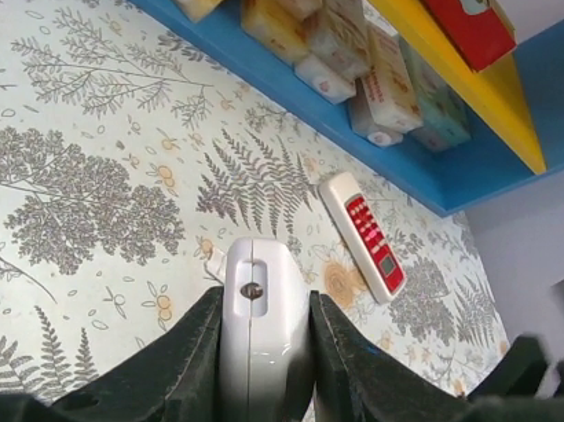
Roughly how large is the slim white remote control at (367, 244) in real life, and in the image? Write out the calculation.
Real size ≈ 13.1 cm
Opposite edges: (332, 177), (395, 296)
Size in pixels = √((395 − 332)² + (296 − 177)²) = 135 px
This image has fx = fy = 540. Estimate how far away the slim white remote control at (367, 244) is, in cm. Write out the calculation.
Distance from the camera = focal length × real size ÷ size in pixels = 540 × 13.1 ÷ 135 = 52.4 cm
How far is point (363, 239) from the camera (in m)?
0.518
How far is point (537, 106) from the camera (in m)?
0.666
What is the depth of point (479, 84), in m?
0.534
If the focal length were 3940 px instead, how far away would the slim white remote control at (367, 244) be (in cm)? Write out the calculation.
Distance from the camera = focal length × real size ÷ size in pixels = 3940 × 13.1 ÷ 135 = 382.3 cm
